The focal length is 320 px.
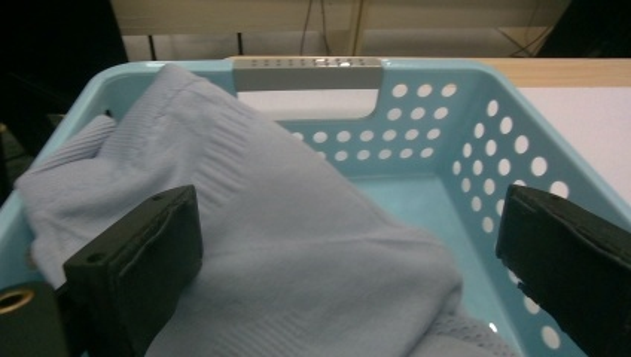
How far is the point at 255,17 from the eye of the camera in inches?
50.58

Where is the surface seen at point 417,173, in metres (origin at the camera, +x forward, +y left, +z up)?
(0.231, -0.073, 0.004)

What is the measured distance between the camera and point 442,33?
195.2 centimetres

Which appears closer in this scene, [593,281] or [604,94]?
[593,281]

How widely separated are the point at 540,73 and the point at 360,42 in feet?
3.780

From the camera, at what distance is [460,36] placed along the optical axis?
1.952 meters

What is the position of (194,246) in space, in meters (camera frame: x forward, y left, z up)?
(0.085, 0.032, -0.018)

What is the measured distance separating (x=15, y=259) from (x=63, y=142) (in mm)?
47

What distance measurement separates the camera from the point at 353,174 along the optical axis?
0.741 feet

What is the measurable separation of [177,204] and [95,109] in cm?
10.1

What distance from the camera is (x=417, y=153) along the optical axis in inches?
8.63

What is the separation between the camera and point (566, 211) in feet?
0.232

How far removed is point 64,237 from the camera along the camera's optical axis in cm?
9.3

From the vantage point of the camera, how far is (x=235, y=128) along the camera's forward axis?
0.133 m

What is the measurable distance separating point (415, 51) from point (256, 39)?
872 millimetres

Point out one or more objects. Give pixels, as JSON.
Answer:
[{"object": "cloth", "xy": [298, 246]}]

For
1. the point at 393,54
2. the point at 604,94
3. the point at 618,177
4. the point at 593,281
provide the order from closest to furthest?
the point at 593,281 < the point at 618,177 < the point at 604,94 < the point at 393,54

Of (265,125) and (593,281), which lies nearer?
(593,281)
